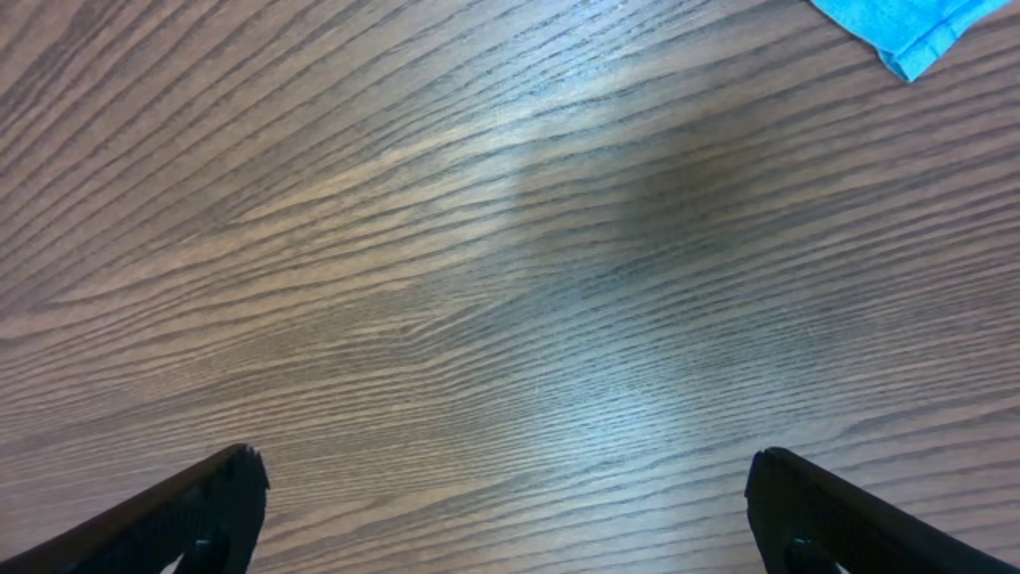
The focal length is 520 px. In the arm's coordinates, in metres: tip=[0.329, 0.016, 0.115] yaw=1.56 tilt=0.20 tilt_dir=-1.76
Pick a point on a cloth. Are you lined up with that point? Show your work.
Cloth: at (912, 29)
Going straight down, the gripper lands at: (568, 255)
Offset right in the picture ≈ 0.097 m
Offset up in the picture ≈ 0.081 m
Picture right, in the arm's axes = (cos(yaw), sin(yaw)) = (cos(1.56), sin(1.56)) = (0.011, 1.000)
Picture up, in the arm's axes = (-sin(yaw), cos(yaw)) = (-1.000, 0.011)
Move = offset right × picture right + offset up × picture up = 0.097 × (0.011, 1.000) + 0.081 × (-1.000, 0.011) = (-0.080, 0.098) m
Target = tip + move = (0.329, 0.016) + (-0.080, 0.098) = (0.249, 0.114) m
Distance to move = √((-0.080)² + 0.098²) = 0.127 m
Lined up (within 0.02 m)? 0.127 ≥ 0.02, so no
